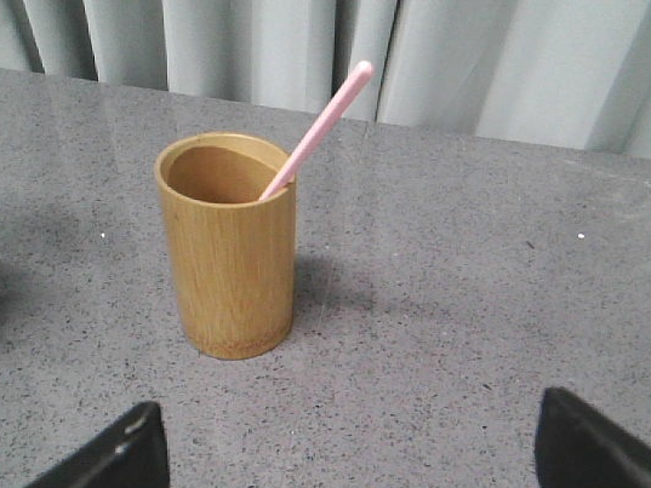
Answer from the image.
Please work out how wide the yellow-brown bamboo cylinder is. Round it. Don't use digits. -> seven centimetres
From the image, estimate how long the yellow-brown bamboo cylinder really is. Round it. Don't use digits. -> fifteen centimetres
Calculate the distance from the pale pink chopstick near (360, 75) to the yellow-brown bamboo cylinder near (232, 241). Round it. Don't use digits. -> twelve centimetres
